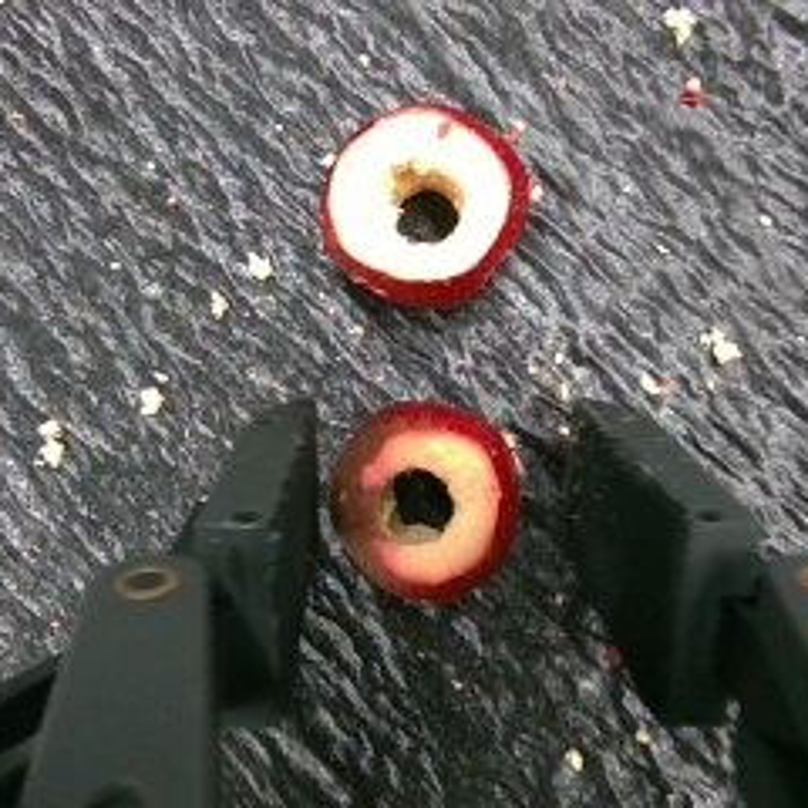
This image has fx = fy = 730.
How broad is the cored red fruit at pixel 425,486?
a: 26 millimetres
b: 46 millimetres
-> a: 26 millimetres
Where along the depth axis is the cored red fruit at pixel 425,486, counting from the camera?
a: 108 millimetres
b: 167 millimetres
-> a: 108 millimetres
